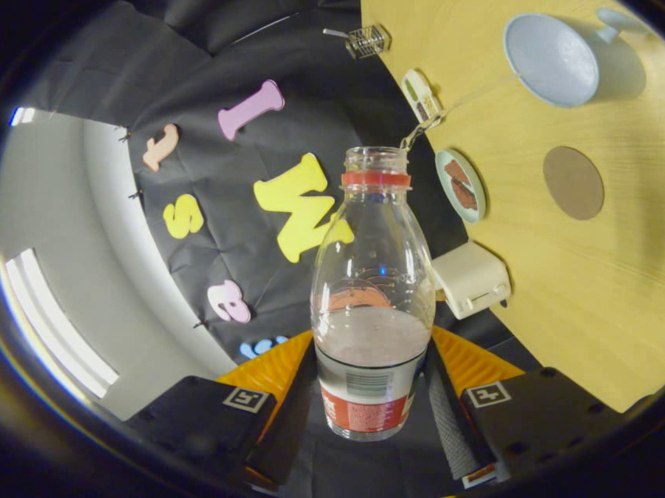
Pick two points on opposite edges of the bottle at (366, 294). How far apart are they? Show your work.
Physical size: about 5.4 cm
Edge pixels: (311, 294), (434, 294)
Apparent size = 434 - 311 = 123 px
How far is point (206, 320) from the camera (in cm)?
113.5
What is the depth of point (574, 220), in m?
0.269
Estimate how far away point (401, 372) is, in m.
0.097
